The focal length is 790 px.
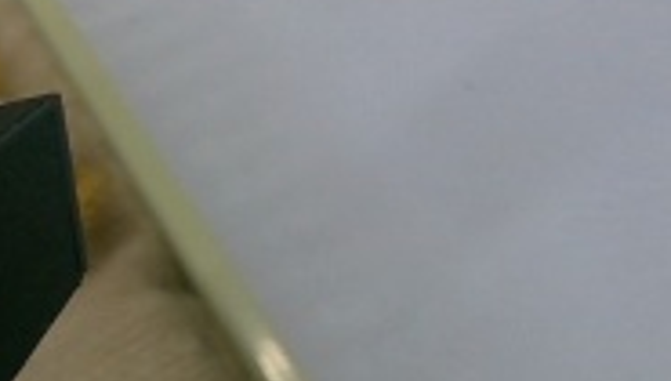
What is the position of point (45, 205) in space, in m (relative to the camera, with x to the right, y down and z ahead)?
(-0.032, 0.001, 0.089)

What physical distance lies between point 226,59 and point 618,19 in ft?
0.400

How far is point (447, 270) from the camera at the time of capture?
8.31 inches

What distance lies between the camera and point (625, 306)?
20.4 centimetres

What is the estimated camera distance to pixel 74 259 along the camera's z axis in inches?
3.70

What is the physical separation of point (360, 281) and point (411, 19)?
0.085 m

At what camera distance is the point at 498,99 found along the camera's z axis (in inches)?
9.03

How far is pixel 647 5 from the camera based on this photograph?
23.7 cm

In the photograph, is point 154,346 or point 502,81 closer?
point 154,346

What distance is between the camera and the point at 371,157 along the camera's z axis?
0.225m

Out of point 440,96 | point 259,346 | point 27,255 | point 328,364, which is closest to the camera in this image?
point 27,255

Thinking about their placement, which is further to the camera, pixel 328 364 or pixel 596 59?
pixel 596 59

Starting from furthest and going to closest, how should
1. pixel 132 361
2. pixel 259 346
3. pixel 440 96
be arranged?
pixel 440 96 > pixel 132 361 > pixel 259 346

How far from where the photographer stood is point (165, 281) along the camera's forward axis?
0.186 m

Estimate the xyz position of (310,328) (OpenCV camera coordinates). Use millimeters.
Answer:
(-6, 35, 207)

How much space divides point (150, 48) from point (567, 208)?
13.4 cm

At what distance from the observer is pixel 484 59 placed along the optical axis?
0.770ft

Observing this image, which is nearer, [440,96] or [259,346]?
[259,346]

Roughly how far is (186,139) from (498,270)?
0.316ft

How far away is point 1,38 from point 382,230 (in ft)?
0.372

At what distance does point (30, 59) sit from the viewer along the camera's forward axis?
208mm

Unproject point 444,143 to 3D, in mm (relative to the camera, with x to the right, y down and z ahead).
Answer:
(32, -14, 225)

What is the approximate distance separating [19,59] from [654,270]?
0.177 m
